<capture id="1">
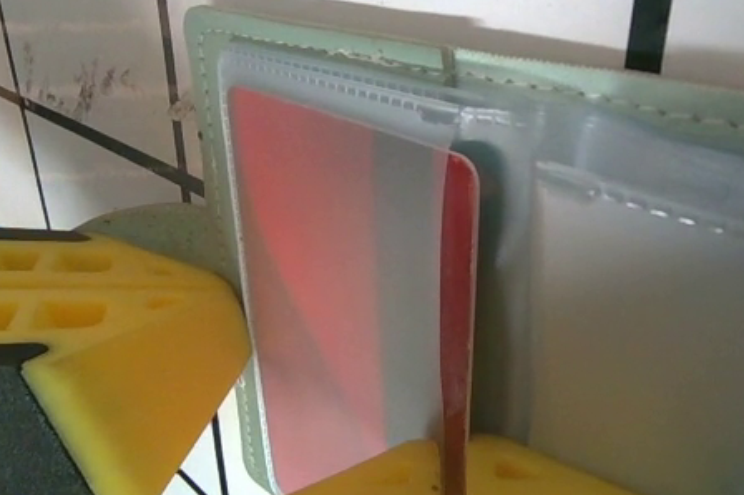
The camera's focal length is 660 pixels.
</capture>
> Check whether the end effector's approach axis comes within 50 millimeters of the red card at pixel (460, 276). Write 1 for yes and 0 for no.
1
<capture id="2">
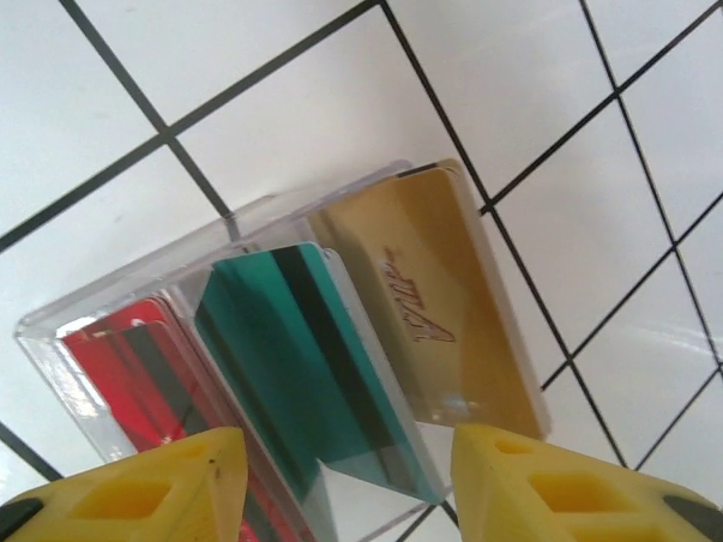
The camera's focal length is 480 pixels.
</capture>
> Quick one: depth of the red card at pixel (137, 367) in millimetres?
125 millimeters
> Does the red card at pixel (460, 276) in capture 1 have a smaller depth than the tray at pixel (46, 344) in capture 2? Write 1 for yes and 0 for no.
1
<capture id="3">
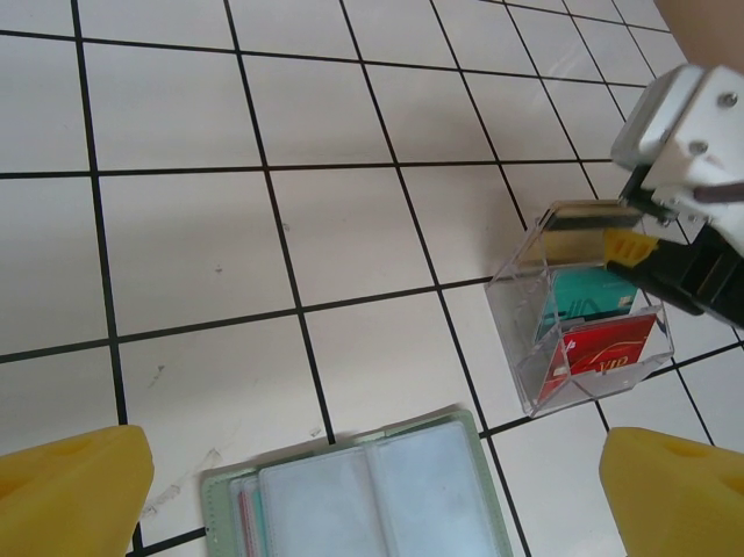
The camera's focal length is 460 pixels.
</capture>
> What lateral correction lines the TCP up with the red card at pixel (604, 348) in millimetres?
right: 154 millimeters
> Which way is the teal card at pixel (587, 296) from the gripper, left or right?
right
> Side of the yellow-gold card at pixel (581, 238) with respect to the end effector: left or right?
right
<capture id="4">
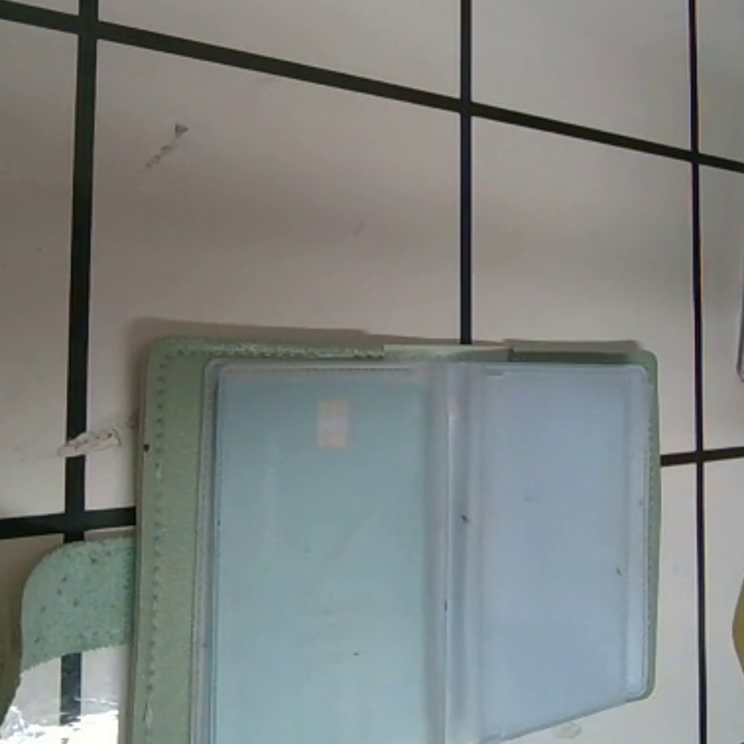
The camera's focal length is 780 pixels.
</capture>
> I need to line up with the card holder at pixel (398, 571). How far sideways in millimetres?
right: 11 millimeters
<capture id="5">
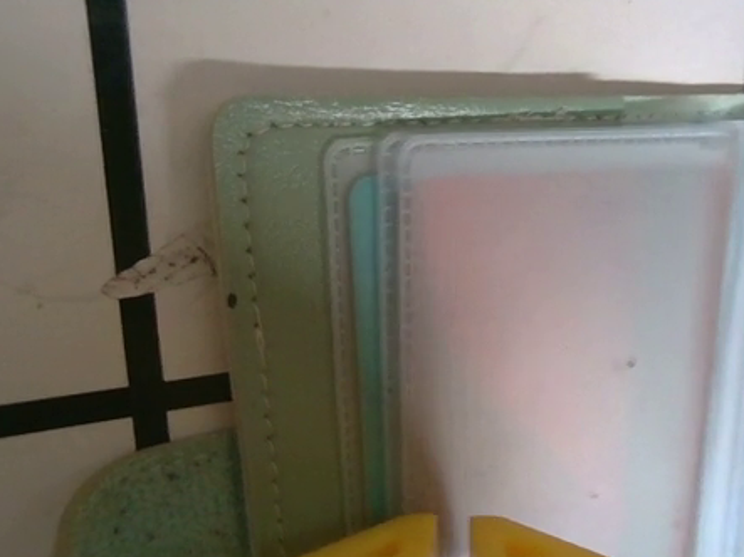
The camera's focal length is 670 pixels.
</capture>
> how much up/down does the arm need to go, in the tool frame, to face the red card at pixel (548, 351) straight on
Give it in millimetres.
up: 22 millimeters
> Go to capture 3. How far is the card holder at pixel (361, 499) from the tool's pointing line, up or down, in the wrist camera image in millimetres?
down: 140 millimeters
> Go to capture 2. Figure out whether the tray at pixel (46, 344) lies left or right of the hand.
left
